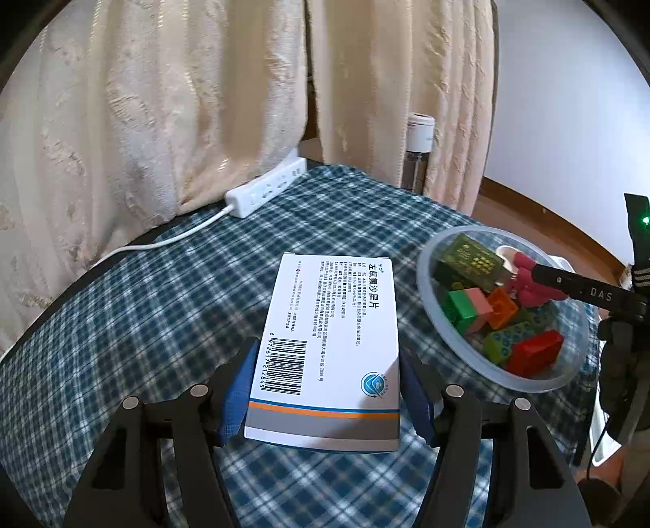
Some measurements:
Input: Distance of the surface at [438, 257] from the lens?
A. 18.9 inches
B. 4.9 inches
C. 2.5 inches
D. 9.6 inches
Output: D
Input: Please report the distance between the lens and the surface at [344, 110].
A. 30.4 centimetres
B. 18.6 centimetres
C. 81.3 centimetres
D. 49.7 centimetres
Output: D
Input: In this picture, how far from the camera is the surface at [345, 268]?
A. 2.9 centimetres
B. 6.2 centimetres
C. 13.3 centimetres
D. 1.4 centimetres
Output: C
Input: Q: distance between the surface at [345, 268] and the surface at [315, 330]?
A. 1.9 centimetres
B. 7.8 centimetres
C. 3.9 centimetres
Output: C
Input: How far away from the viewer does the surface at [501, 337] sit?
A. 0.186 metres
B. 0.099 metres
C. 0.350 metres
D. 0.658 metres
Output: A
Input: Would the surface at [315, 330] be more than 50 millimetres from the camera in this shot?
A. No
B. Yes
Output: B
